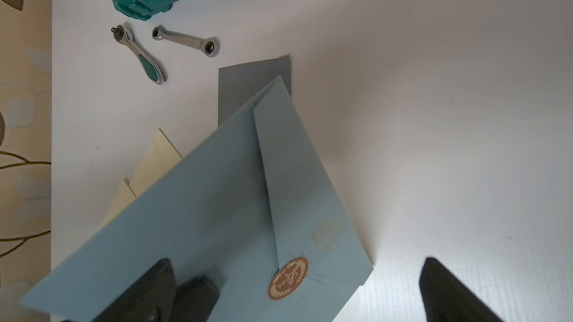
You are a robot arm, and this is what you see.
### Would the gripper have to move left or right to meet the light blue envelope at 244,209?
left

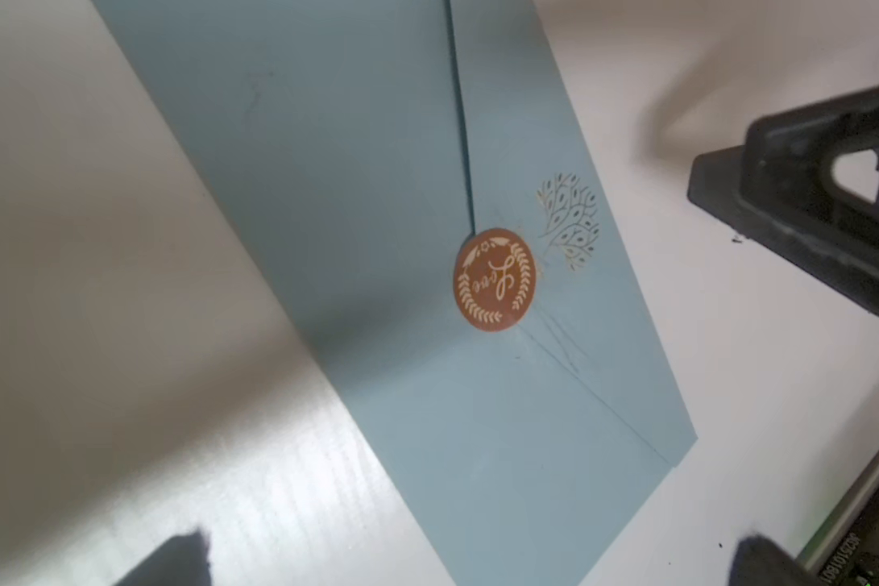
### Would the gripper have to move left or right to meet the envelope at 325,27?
left

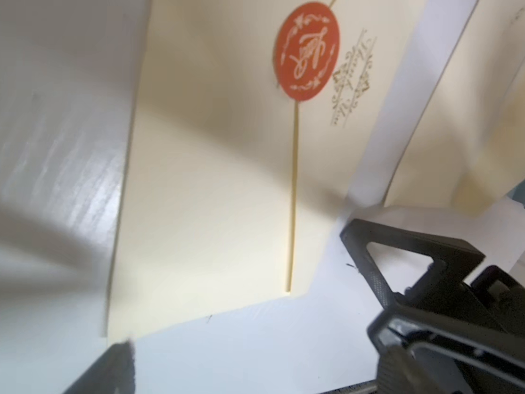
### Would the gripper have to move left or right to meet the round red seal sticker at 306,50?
right

